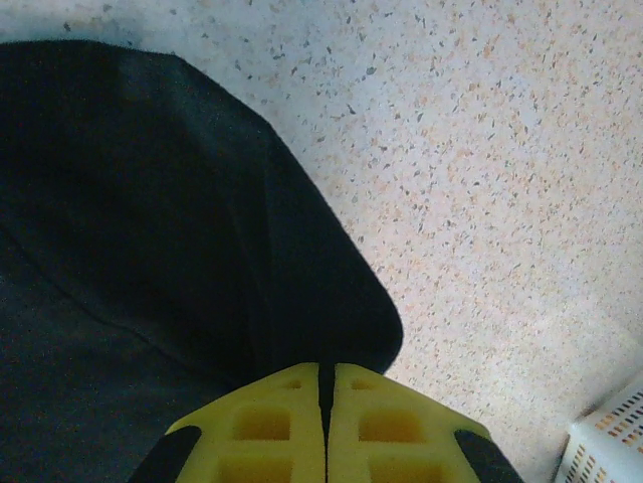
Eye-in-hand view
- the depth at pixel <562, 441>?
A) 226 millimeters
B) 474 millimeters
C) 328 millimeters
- B
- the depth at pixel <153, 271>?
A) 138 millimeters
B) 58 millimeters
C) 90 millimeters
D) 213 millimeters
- A
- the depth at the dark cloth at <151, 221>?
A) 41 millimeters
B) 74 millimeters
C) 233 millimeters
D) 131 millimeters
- D
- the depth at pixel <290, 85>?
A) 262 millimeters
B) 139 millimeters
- B
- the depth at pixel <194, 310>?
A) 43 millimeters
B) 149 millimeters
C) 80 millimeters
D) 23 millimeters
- B
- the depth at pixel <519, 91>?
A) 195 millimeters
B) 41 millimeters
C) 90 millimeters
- A
